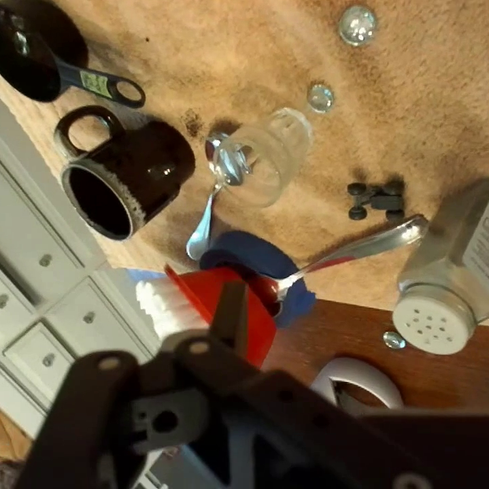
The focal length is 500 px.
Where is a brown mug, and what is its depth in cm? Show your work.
Pixel: (139, 172)
Edges: (75, 109), (161, 211)
Apparent size = sqrt((161 - 75)^2 + (211 - 109)^2) = 133 px
True size: about 10.2 cm
Distance from the camera = focal length * true size / apparent size = 500 * 10.2 / 133 = 38.3 cm
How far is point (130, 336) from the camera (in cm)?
233.6
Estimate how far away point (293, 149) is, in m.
0.34
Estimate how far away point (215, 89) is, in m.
0.36
